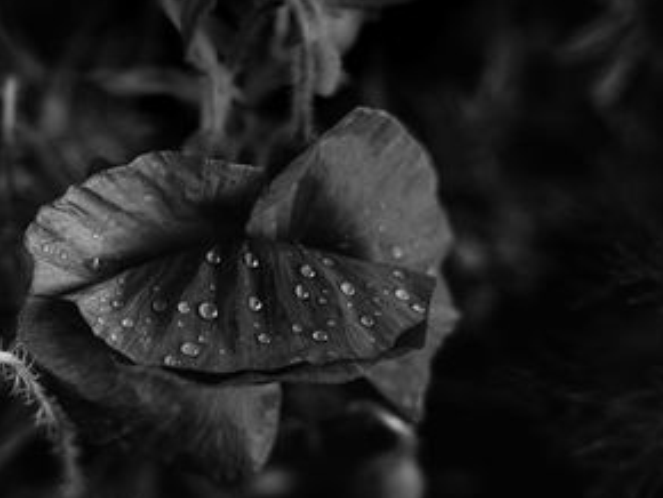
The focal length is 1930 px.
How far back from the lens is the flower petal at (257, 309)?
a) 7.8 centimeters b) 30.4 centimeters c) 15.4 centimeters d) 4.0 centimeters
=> b)
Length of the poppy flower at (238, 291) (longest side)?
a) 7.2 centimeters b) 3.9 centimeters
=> a)
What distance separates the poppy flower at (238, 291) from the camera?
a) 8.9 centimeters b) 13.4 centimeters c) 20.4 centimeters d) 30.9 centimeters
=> d)
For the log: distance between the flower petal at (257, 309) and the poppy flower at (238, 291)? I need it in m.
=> 0.006 meters.
